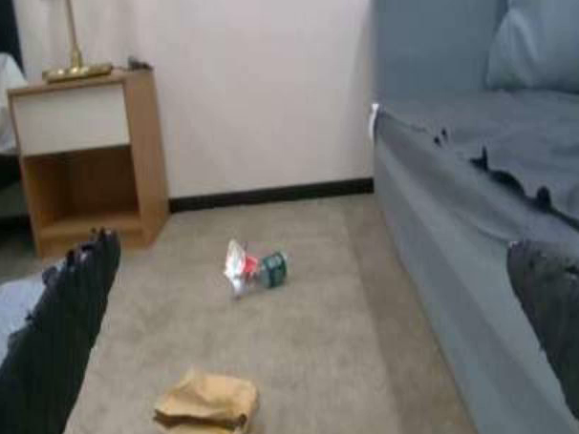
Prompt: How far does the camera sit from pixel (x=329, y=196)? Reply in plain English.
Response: I'd say 1.90 m.

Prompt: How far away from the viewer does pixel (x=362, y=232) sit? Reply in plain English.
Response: Around 1.55 m.

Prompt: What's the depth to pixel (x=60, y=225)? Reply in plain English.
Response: Looks like 1.62 m.

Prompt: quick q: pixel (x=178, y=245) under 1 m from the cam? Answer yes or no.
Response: no

